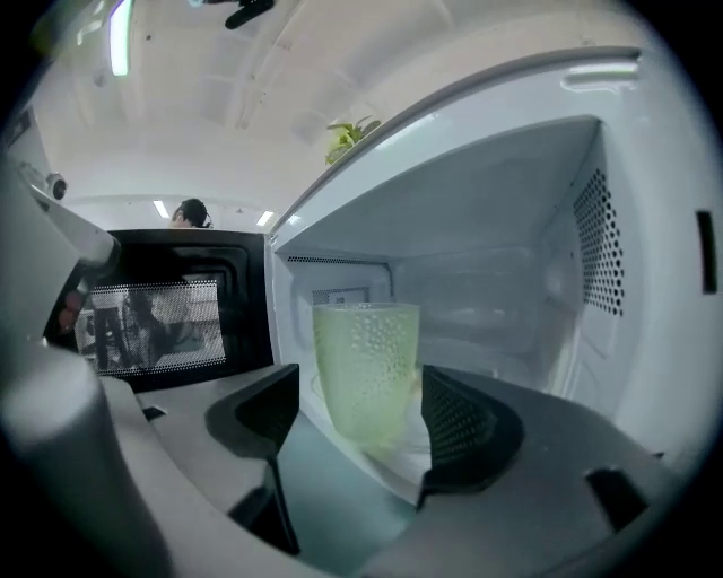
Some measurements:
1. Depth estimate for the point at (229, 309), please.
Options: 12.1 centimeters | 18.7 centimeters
18.7 centimeters
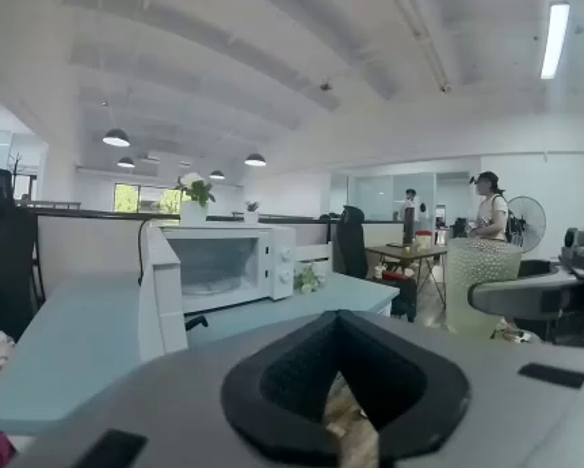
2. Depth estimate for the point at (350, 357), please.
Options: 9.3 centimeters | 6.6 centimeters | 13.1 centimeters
9.3 centimeters
